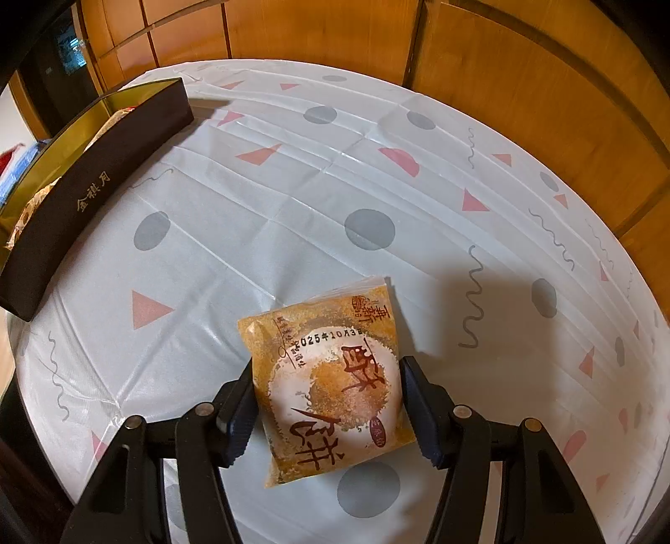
Give me the depth of point (414, 365). I need it in m. Digits only.
=> 0.103
distance from camera to point (335, 341) in m? Digits only.
=> 0.102
In this picture, how far from the camera is point (237, 346) in m? Digits only.
=> 0.116
From point (335, 341), how far is point (414, 365) in m? Digits only.
=> 0.035
How far is point (217, 191) located from point (520, 157) in m? Digits only.
=> 0.309
i need the depth for point (217, 191)
I need it in m. Digits only.
=> 0.152
Which is nearer to us in this shot, point (268, 252) or point (520, 157)?
=> point (268, 252)
Depth of point (501, 206) from the viewer in m? Digits only.
=> 0.168
